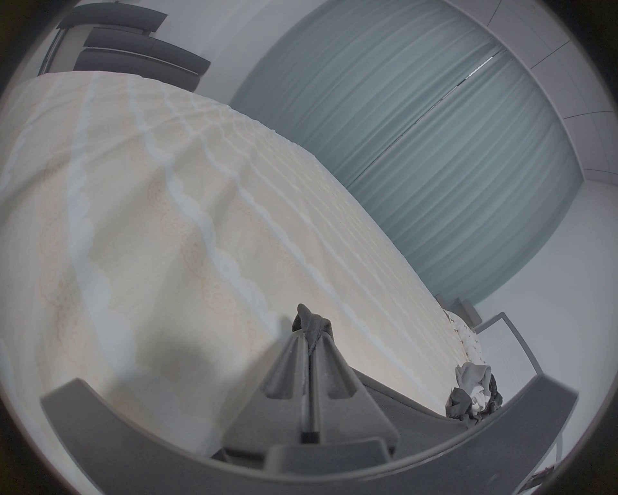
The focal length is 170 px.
Operator: In this picture, how far from the camera is the point at (294,133)? Tell me briefly.
Robot: That's 133.2 centimetres.
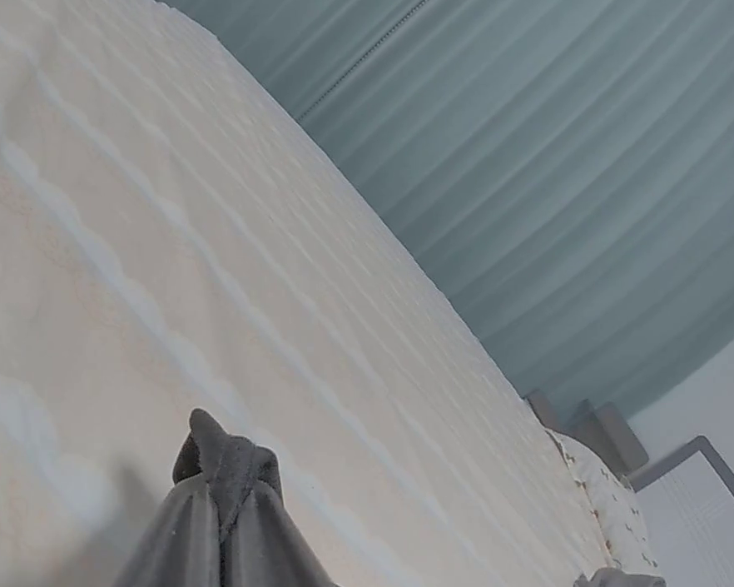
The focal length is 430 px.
Operator: In this picture, how far from the camera is the point at (290,1)? Tell me briefly.
Robot: That's 119.1 centimetres.
